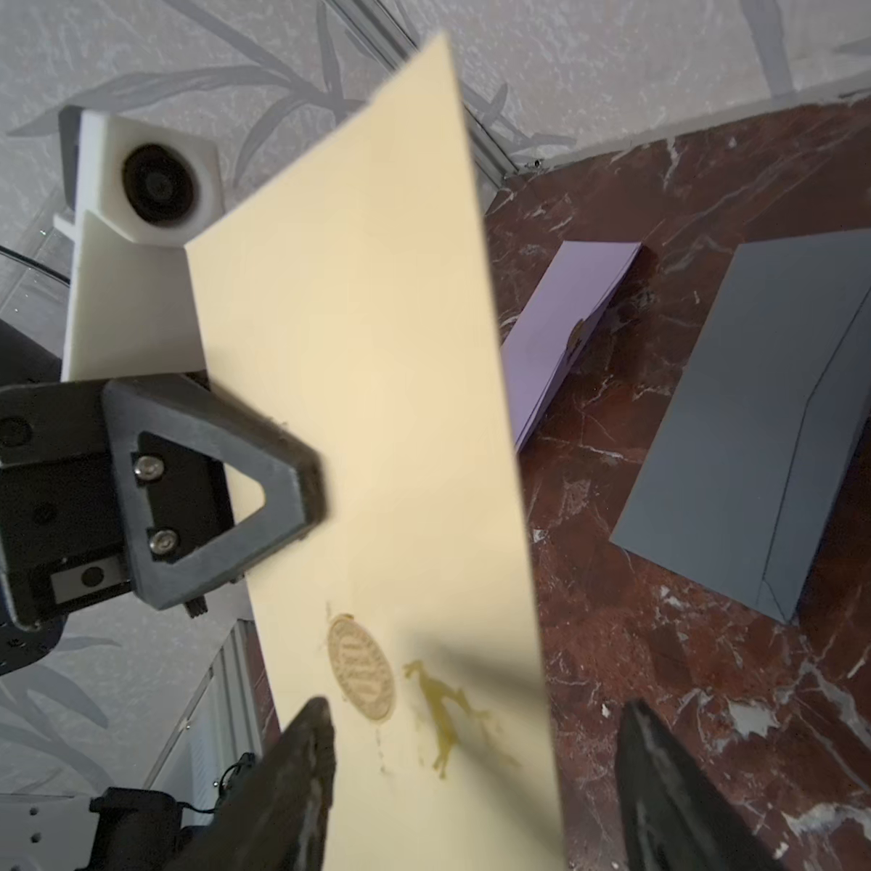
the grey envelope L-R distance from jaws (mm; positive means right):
+172
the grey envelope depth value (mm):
284
